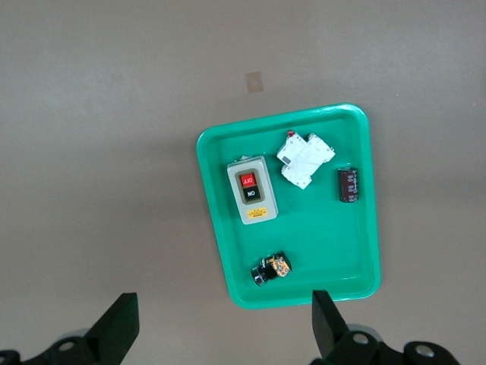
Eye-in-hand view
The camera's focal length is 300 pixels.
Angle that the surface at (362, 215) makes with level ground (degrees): 67°
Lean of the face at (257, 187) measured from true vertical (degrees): 83°
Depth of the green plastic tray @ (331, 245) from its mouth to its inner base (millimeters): 27 mm
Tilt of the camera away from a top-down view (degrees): 17°
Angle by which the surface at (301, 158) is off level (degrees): 1°
